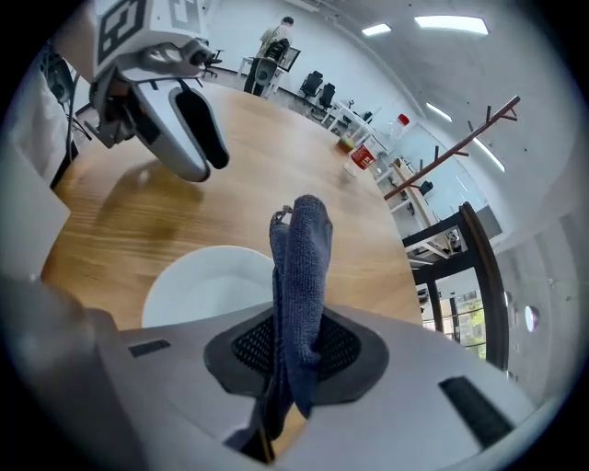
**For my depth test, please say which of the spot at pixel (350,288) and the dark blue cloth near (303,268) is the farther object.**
The spot at pixel (350,288).

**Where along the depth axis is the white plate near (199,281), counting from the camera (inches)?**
~4.3 in.

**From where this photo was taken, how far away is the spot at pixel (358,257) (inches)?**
~9.5 in.

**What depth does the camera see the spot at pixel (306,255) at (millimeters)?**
~79 mm.

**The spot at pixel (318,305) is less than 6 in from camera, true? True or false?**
True.

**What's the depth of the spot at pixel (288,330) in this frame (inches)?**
~2.6 in.

